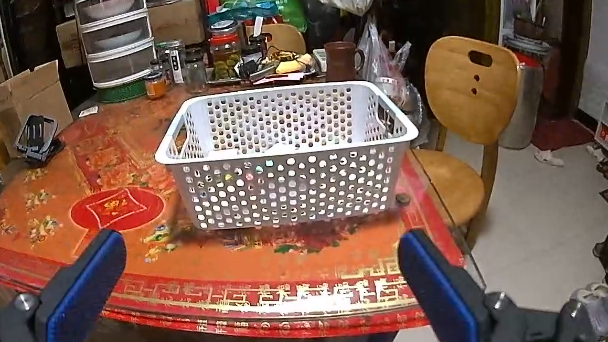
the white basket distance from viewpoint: 35.0 cm
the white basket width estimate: 28.2 cm
